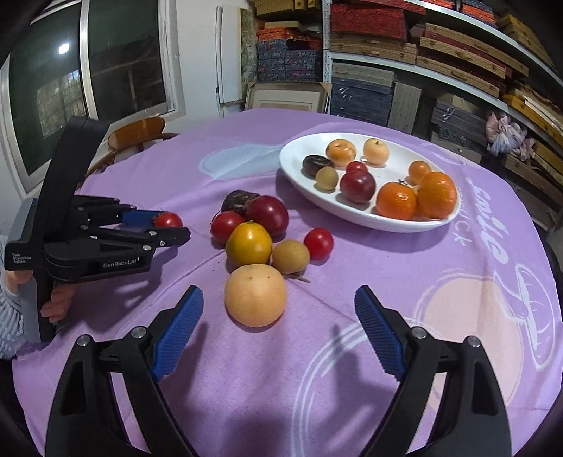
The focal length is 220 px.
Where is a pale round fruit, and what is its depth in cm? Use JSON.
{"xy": [255, 289], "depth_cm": 13.3}
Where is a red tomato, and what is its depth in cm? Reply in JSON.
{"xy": [319, 242], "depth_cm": 17.5}
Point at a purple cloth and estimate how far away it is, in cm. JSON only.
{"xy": [302, 387], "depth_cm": 11.0}
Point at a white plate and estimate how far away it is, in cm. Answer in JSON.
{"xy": [309, 145], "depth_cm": 33.1}
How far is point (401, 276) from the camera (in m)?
0.170
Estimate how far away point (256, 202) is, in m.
0.197
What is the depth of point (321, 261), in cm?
18.8
